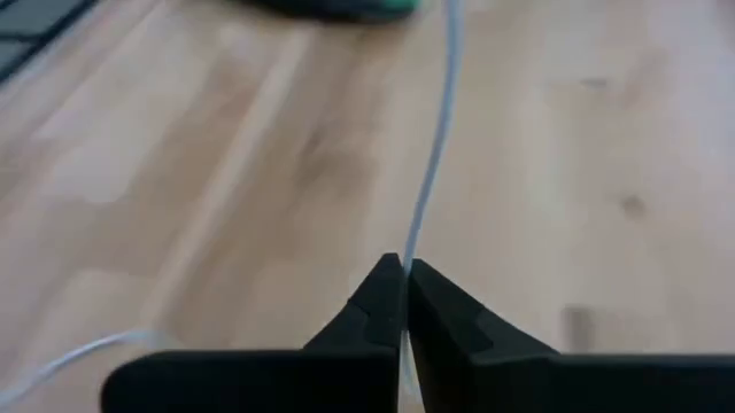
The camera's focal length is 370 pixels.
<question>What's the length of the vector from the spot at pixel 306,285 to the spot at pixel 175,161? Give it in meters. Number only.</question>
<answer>0.112</answer>
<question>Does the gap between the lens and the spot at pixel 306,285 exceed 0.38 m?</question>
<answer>No</answer>
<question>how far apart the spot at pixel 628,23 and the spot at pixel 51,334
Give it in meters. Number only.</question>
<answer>0.393</answer>
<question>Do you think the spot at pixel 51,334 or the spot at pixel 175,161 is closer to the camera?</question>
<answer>spot at pixel 51,334</answer>
